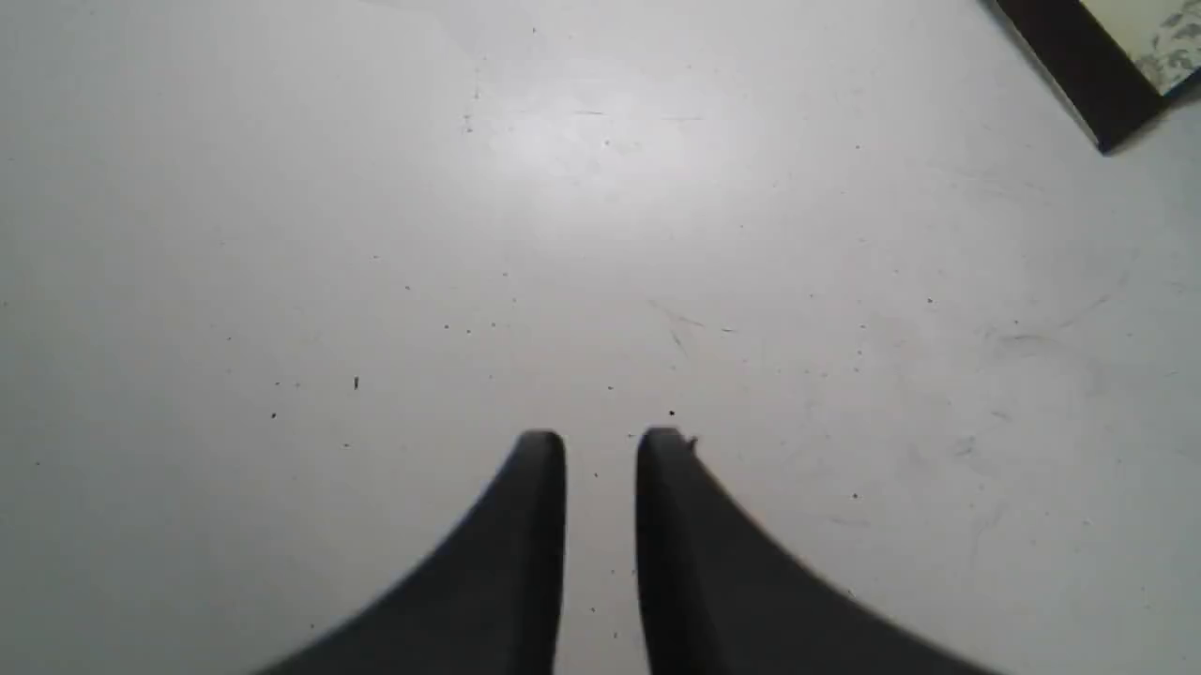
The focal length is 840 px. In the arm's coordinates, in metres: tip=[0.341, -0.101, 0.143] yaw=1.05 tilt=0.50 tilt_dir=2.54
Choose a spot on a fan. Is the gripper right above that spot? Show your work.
Fan: pixel (1094, 65)
Where the gripper would land: (569, 447)
Error right in the picture ≈ 0.199 m
Error up in the picture ≈ 0.143 m
Picture right, in the arm's axes = (cos(yaw), sin(yaw)) = (cos(1.05), sin(1.05)) = (0.498, 0.867)
Picture up, in the arm's axes = (-sin(yaw), cos(yaw)) = (-0.867, 0.498)
Move = error right * picture right + error up * picture up = 0.199 * (0.498, 0.867) + 0.143 * (-0.867, 0.498) = (-0.025, 0.244) m
Target = tip + move = (0.341, -0.101) + (-0.025, 0.244) = (0.316, 0.143) m
Distance to move = sqrt((-0.025)^2 + 0.244^2) = 0.245 m
Lined up (within 0.02 m)? 0.245 >= 0.02, so no
